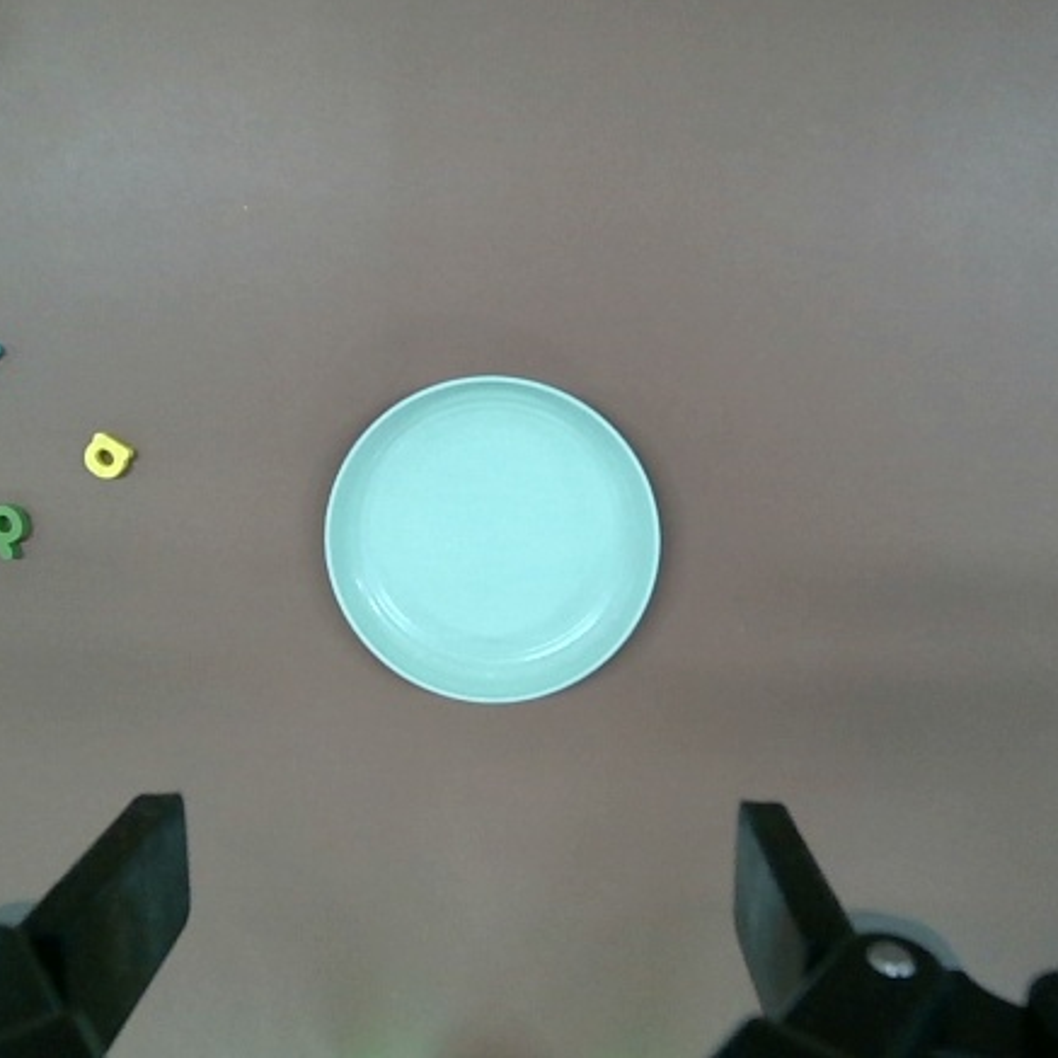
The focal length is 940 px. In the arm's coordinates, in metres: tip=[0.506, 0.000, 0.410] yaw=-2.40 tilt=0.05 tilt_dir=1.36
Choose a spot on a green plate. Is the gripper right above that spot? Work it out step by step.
Green plate: pixel (495, 536)
Where the gripper would land: (532, 483)
Offset right in the picture ≈ -0.023 m
Offset up in the picture ≈ -0.032 m
Picture right, in the arm's axes = (cos(yaw), sin(yaw)) = (cos(-2.40), sin(-2.40)) = (-0.737, -0.675)
Picture up, in the arm's axes = (-sin(yaw), cos(yaw)) = (0.675, -0.737)
Move = offset right × picture right + offset up × picture up = -0.023 × (-0.737, -0.675) + (-0.032) × (0.675, -0.737) = (-0.005, 0.039) m
Goal = tip + move = (0.506, 0.000) + (-0.005, 0.039) = (0.501, 0.039) m
Distance to move = √((-0.005)² + 0.039²) = 0.039 m
Lined up (within 0.02 m)? 0.039 ≥ 0.02, so no
